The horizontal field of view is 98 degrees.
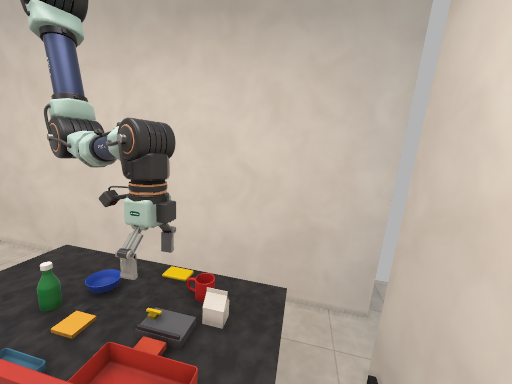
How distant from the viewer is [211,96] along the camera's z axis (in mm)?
1713

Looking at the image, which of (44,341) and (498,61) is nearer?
(44,341)

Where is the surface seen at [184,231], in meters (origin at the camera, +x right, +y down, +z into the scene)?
(-0.640, 0.354, 1.987)

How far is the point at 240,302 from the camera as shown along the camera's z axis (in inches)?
31.37

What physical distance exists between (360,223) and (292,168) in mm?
651

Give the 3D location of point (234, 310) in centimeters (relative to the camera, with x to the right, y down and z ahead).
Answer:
(-7.3, 40.4, 75.6)

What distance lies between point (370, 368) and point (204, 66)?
2.285 metres

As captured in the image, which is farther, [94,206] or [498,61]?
[94,206]

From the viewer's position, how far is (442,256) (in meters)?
0.796

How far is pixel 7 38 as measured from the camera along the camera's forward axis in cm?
200.5

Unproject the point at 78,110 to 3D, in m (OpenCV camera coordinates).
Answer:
(-0.426, -0.196, 0.533)

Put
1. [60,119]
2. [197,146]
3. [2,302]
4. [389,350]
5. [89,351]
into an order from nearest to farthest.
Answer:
[60,119] < [89,351] < [2,302] < [389,350] < [197,146]

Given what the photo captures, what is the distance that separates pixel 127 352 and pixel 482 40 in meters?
1.385

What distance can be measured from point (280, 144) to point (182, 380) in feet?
4.750

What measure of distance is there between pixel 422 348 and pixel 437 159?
736 millimetres

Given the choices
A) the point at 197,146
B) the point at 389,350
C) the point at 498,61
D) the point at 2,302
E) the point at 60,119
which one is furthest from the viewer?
the point at 197,146

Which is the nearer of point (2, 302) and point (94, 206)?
point (2, 302)

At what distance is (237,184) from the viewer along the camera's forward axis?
180.1cm

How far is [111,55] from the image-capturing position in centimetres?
182.4

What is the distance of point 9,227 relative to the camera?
2450 millimetres

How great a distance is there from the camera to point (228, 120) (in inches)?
67.72

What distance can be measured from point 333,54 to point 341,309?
1917 millimetres

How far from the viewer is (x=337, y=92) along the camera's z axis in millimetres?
1526
